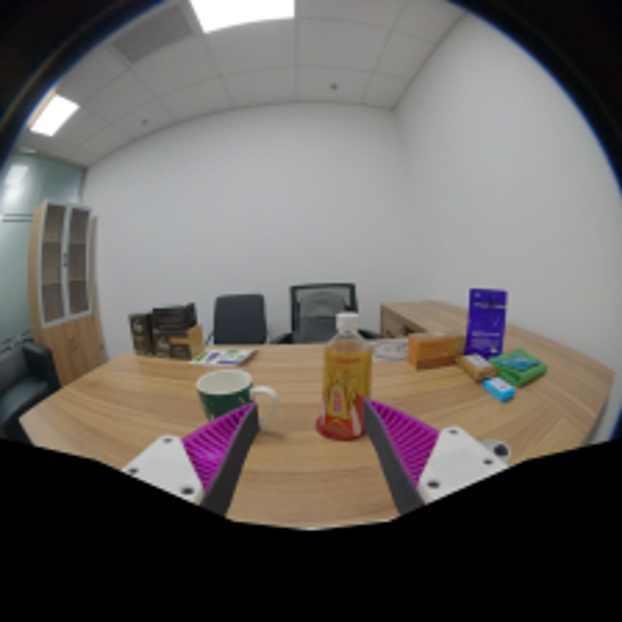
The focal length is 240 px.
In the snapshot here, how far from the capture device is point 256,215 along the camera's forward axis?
66.90 inches

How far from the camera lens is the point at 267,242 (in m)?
1.745

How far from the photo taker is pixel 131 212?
1.586 m

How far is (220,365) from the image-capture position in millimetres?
636

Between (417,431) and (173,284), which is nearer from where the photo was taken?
(417,431)

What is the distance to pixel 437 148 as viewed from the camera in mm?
1171

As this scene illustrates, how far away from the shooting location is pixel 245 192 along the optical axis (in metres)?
1.659

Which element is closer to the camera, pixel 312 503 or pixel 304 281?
pixel 312 503

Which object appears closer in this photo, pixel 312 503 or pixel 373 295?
pixel 312 503

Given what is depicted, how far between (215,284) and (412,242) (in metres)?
1.608

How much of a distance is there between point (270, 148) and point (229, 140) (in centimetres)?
38.2

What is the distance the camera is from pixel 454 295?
1.364m

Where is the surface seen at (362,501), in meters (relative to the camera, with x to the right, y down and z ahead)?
(0.056, 0.214, 0.202)

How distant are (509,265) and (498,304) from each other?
1.845ft

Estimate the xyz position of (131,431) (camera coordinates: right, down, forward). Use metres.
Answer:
(-0.315, 0.213, 0.288)

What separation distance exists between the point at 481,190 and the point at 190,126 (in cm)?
231.6

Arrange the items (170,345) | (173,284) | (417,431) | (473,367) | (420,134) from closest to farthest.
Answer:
(417,431) < (473,367) < (170,345) < (420,134) < (173,284)

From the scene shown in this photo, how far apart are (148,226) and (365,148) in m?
1.939

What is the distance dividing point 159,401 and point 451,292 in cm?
159.2

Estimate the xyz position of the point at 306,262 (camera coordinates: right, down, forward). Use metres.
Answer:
(-0.043, -0.353, 1.790)

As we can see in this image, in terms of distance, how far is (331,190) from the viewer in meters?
1.702

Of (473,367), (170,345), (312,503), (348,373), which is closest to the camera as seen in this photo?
(312,503)

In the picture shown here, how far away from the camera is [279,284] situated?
1.806m
